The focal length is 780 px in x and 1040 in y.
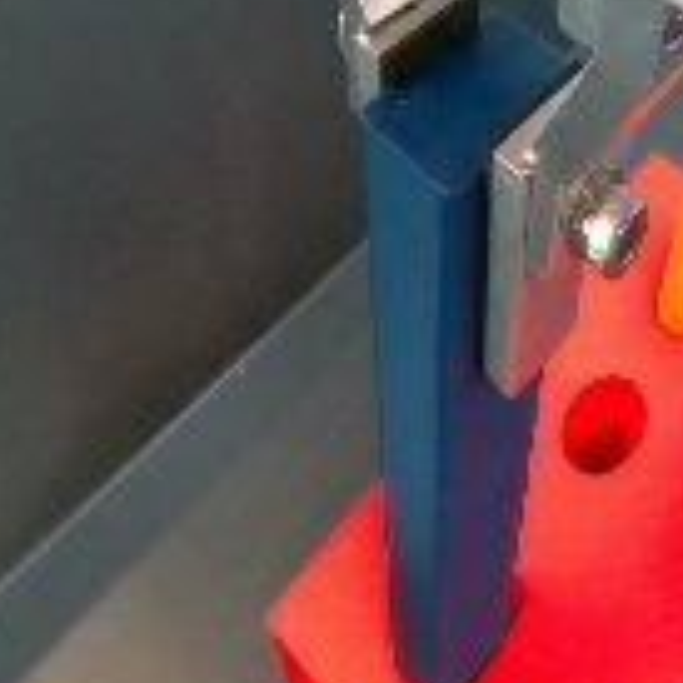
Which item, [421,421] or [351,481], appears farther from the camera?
[351,481]

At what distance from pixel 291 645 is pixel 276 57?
0.614ft

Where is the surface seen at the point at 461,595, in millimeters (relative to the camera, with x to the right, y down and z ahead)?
(30, 48, 192)

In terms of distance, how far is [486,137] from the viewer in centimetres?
12.1

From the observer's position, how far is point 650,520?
251 mm

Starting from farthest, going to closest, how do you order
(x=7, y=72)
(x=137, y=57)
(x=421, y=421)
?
(x=137, y=57) → (x=7, y=72) → (x=421, y=421)

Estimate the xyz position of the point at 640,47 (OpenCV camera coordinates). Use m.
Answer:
(0.037, -0.027, 0.095)

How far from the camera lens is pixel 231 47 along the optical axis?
0.326m

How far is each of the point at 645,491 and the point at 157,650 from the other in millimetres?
187

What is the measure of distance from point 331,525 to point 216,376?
81mm

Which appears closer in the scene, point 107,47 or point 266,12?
point 107,47

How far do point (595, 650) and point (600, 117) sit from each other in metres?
0.165

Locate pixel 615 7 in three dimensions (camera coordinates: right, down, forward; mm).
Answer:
(34, -31, 95)

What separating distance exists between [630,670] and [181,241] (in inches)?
8.49

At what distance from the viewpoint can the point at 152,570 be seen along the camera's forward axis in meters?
0.317

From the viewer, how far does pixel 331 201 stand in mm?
378

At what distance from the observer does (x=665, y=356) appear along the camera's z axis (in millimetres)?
284

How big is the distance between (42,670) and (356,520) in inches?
5.22

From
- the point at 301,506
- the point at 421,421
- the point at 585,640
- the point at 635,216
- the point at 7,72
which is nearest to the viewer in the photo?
the point at 635,216

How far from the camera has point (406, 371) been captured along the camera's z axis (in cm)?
14.8

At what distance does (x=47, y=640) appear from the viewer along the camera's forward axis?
30.6cm

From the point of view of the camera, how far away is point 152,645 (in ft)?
0.988

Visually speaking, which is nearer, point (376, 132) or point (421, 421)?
point (376, 132)
